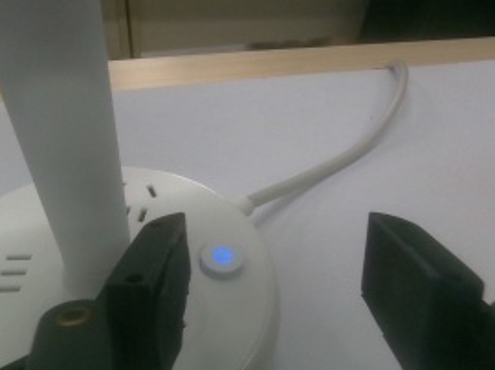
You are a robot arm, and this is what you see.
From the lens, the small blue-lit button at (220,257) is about 13.7 cm away.
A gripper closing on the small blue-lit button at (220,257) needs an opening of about 1.4 cm.
